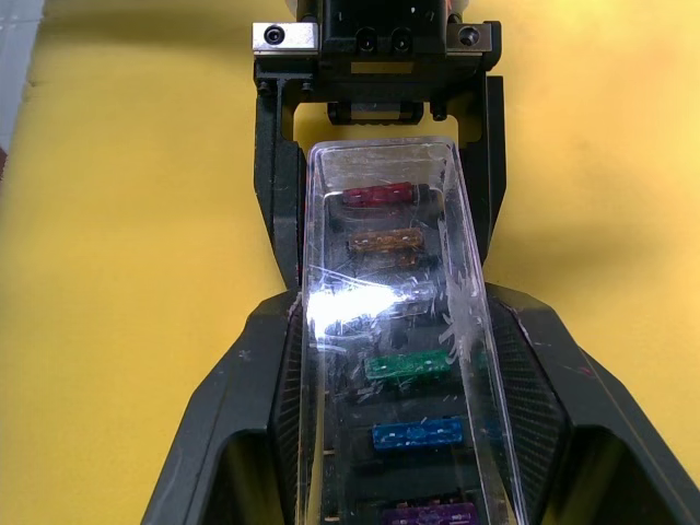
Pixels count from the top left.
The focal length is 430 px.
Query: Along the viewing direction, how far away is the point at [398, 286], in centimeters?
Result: Estimated at 10.0 centimeters.
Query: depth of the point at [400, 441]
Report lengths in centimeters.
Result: 8.2 centimeters or so.
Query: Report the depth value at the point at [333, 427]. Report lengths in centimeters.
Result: That's 8.5 centimeters.
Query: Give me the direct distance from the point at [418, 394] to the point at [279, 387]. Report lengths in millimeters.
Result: Just about 34 millimeters.
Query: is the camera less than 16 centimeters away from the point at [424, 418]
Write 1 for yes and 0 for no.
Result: 1
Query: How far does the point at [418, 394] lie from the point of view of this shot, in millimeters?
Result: Approximately 87 millimeters.
